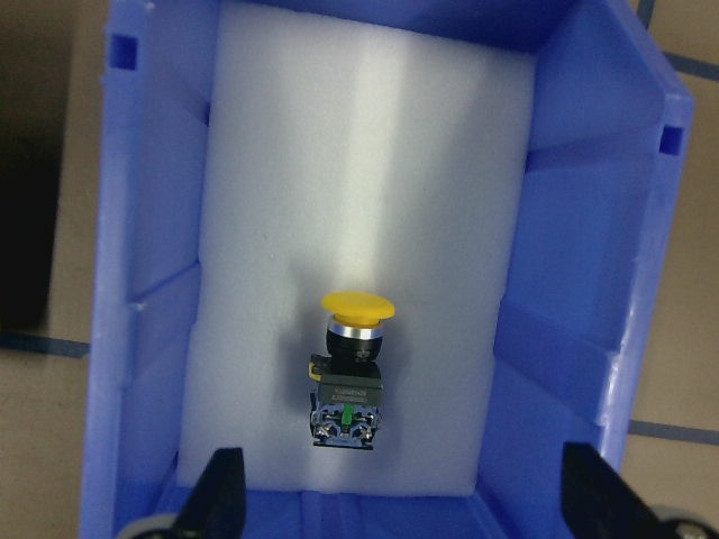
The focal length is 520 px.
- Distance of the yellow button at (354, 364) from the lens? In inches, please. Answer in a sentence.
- The distance between the lens and the yellow button at (354, 364) is 10.8 inches.
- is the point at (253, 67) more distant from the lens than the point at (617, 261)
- yep
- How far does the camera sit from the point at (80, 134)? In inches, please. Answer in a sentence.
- Judging by eye, the point at (80, 134) is 11.7 inches from the camera.
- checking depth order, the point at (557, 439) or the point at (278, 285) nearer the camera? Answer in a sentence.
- Of the point at (278, 285) and the point at (557, 439), the one nearer the lens is the point at (557, 439).
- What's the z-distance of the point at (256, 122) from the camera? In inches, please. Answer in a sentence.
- Measured from the camera, the point at (256, 122) is 11.1 inches away.
